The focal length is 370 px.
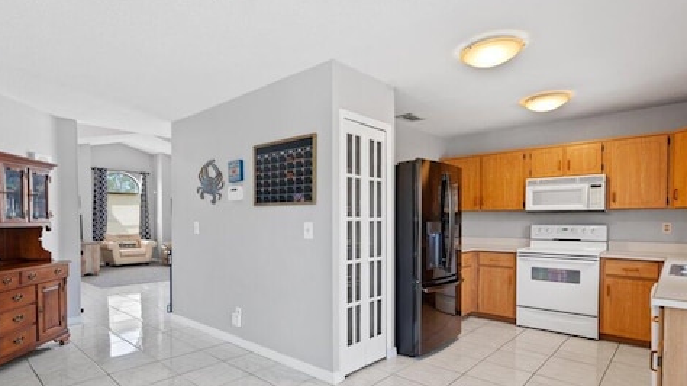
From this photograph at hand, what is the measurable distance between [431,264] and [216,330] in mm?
2313

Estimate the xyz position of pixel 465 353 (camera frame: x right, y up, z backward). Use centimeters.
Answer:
(114, -153, -348)

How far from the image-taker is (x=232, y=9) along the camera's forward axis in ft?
7.11

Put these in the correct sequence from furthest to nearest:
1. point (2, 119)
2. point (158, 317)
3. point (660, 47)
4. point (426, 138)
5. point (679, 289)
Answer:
1. point (426, 138)
2. point (158, 317)
3. point (2, 119)
4. point (660, 47)
5. point (679, 289)

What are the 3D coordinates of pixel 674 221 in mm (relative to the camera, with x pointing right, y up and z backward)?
(3474, -319, -4165)

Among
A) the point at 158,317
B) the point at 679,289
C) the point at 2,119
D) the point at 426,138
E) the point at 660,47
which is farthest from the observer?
the point at 426,138

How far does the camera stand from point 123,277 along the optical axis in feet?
23.6

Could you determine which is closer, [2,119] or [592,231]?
[2,119]

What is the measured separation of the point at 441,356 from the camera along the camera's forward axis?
11.1 ft

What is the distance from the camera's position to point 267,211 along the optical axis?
3.28 m

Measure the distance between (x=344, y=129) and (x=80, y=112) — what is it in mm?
3227

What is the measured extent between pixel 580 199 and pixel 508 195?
775 millimetres

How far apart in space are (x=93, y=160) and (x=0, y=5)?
8395 millimetres

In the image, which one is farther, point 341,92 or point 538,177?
point 538,177

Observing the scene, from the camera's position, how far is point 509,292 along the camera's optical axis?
14.9ft

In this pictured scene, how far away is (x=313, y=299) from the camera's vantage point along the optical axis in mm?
2893

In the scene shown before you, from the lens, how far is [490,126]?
203 inches

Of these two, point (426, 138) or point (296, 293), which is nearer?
point (296, 293)

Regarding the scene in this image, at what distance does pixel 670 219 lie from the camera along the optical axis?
419 cm

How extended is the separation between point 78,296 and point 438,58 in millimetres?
4743

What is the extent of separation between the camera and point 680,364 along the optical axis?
5.67ft

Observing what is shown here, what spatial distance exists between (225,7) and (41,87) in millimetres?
2399

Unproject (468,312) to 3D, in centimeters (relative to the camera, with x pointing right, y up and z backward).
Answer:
(158, -154, -475)
